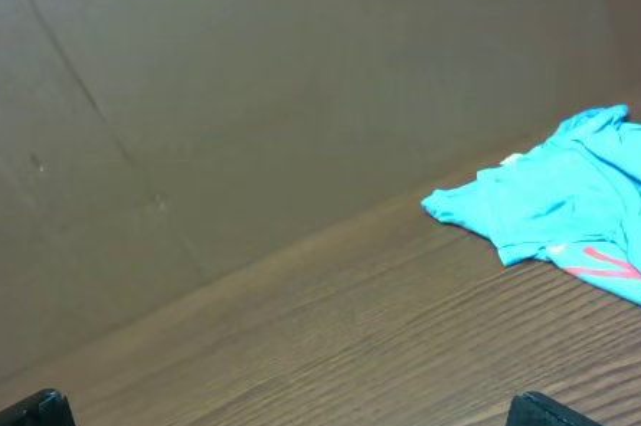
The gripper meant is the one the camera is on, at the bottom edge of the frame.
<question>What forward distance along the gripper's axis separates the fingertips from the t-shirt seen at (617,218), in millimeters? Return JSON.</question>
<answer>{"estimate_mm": 291}</answer>
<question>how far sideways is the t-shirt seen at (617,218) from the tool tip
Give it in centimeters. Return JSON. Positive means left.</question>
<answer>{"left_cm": -27.2}</answer>
